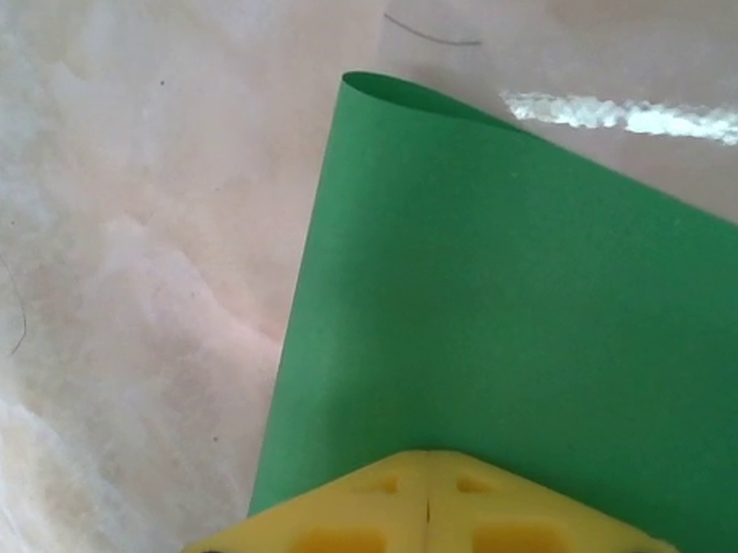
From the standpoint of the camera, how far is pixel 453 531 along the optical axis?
0.069m

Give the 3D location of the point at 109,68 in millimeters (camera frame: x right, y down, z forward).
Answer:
(-45, -36, 112)

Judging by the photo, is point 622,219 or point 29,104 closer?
point 622,219

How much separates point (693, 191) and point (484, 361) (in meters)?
0.032

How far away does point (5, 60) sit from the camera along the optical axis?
0.132 meters

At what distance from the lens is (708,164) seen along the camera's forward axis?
0.060 meters

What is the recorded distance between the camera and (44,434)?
0.176m

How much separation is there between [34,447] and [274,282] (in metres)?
0.118

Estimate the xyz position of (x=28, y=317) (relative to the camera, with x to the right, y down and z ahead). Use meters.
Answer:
(-0.081, 0.010, 0.160)

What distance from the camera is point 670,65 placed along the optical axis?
0.059 m

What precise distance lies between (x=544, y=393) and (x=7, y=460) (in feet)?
0.589

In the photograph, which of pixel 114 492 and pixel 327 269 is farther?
pixel 114 492

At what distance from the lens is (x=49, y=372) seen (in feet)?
0.535

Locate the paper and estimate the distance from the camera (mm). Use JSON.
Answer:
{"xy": [589, 317], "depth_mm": 70}

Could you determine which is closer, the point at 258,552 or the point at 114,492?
the point at 258,552

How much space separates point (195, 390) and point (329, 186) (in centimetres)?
5.9

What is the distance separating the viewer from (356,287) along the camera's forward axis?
8.8cm

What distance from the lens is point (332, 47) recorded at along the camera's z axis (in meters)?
0.083
